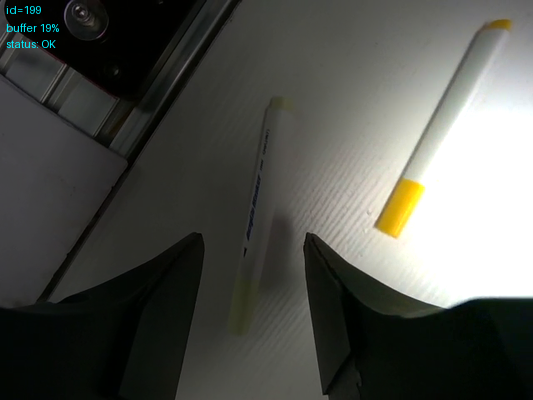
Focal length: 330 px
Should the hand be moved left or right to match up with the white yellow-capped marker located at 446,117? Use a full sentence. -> To bring the tool in line with the white yellow-capped marker located at 446,117, nudge it right.
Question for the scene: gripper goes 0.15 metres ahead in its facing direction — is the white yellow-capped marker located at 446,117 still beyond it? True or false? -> false
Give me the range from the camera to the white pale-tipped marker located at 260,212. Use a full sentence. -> In camera coordinates, the white pale-tipped marker located at 260,212 has a depth of 0.17 metres.
